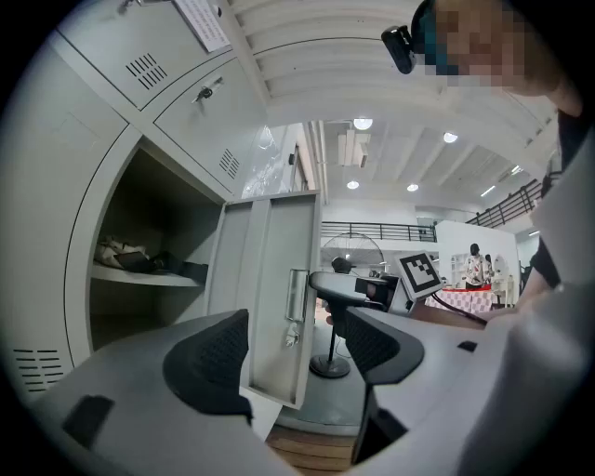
Prompt: Where along the depth axis is the point at (x=193, y=137), counting from the camera? (Unit: inches) Answer in JSON.
Response: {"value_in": 8.6}

Prompt: Of the point at (x=403, y=199) and the point at (x=267, y=171), is the latter farther from the camera? Answer in JSON.
Response: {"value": false}

Prompt: Determine whether the point at (x=360, y=123) is positioned farther from the camera than the point at (x=311, y=186). Answer in JSON.
Response: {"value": false}

Prompt: Give the depth of the point at (x=193, y=305) relative to the camera. (Unit: inches) Answer in JSON.
Response: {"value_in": 13.1}

Prompt: How far off is the point at (x=204, y=271) from whoever took this picture? (Unit: inches) Answer in JSON.
Response: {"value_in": 12.6}

Prompt: Kindly provide the distance between the point at (x=311, y=186) and the point at (x=204, y=271). (Unit: inches) Answer in JSON.
Response: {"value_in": 225.0}

Prompt: Please compute the straight-line distance between the point at (x=360, y=123) and the point at (x=193, y=137). (Unit: inches) Answer in JSON.
Response: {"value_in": 181.3}

